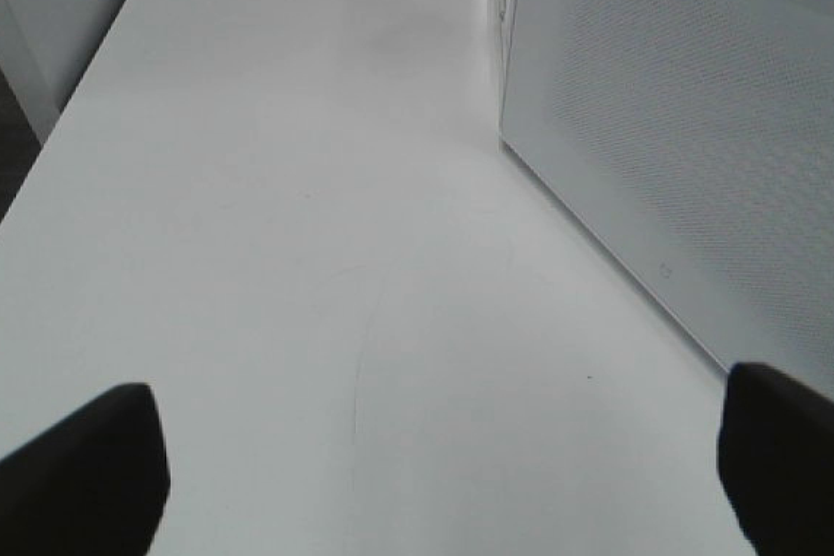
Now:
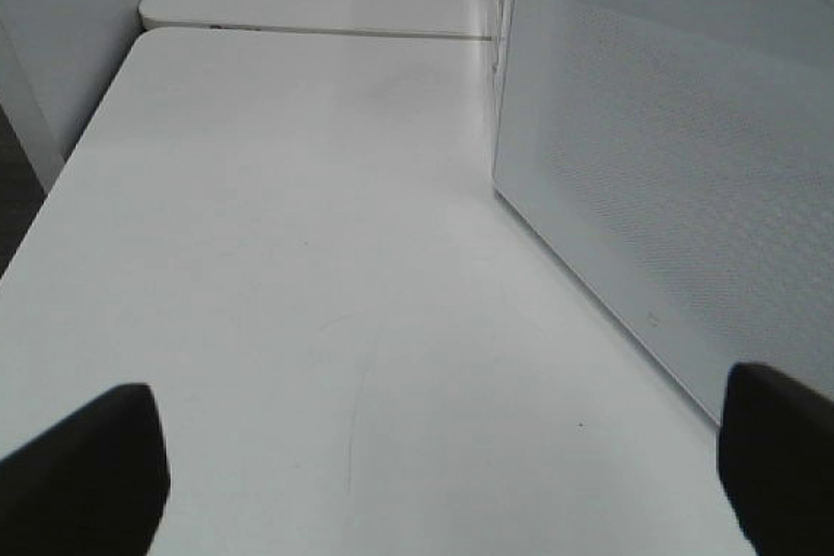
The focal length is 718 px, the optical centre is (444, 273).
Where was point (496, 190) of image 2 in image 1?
[503, 142]
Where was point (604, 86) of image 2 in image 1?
[616, 36]
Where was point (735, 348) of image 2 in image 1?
[750, 301]
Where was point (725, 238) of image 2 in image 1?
[739, 194]
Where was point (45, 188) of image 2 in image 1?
[40, 142]
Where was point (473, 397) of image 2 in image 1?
[478, 356]
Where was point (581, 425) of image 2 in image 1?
[587, 384]
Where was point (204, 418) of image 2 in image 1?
[208, 376]
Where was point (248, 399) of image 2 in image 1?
[252, 357]
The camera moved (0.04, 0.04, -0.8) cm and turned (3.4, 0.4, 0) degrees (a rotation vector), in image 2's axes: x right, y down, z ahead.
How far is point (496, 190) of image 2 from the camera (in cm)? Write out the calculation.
Same point in image 1: (503, 142)
Lens distortion: small
Without the rotation = (503, 142) rotated by (-3.4, -0.4, 0) degrees = (497, 186)
Shift in y = 186 - 190 = -4 px, too small to triangulate
Estimated depth ≈ 56.4 cm
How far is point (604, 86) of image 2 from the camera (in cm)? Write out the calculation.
Same point in image 1: (616, 36)
Lens distortion: small
Without the rotation = (616, 36) rotated by (-3.4, -0.4, 0) degrees = (608, 83)
Shift in x = 608 - 604 = 4 px, too small to triangulate
Estimated depth ≈ 40.8 cm
